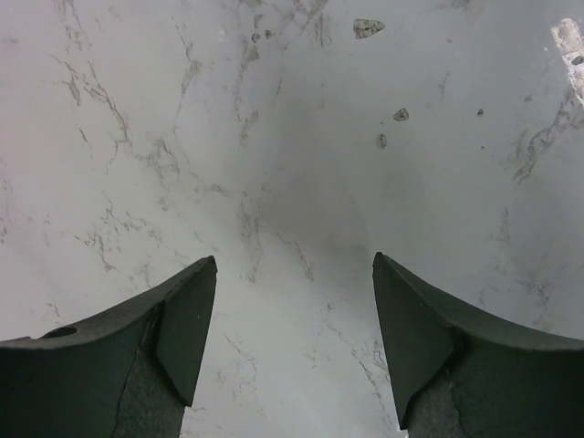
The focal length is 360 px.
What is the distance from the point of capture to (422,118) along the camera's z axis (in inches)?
5.25

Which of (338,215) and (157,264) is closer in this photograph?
(338,215)

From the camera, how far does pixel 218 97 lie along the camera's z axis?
0.506ft

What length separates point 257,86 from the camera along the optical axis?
0.484 ft

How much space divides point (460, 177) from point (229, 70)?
0.337 feet

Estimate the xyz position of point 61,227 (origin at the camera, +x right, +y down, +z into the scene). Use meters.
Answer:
(-0.141, 0.004, 0.212)

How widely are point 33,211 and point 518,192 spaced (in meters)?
0.256

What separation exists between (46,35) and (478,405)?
221 millimetres

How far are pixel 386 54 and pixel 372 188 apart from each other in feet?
0.167

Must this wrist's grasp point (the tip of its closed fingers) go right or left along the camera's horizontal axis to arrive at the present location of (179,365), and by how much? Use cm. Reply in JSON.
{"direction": "left", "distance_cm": 3.2}

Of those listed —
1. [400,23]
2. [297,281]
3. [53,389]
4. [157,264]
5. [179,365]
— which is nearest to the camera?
[53,389]

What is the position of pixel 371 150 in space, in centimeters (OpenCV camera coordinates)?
(3.0, -2.8, 14.3)

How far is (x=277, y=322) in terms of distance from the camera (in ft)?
0.621

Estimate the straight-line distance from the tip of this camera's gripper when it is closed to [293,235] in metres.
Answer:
0.022

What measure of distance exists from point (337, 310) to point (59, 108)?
6.86 inches

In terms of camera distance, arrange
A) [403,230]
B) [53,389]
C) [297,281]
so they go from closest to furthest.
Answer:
[53,389] → [403,230] → [297,281]

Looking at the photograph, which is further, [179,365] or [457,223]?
[457,223]

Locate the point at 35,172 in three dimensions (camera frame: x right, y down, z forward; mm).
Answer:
(-150, -28, 202)

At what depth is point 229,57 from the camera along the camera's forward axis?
0.147m

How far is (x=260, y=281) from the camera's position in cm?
18.3

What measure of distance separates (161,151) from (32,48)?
82 mm

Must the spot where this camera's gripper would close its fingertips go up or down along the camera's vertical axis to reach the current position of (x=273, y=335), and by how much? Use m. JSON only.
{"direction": "down", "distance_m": 0.044}

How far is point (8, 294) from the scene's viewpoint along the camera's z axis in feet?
0.829

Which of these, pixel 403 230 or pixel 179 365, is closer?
pixel 179 365

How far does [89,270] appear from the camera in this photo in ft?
0.717

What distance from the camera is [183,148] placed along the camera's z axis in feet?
0.552

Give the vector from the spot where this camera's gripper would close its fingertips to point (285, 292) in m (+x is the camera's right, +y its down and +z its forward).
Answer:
(-0.004, 0.018, 0.031)
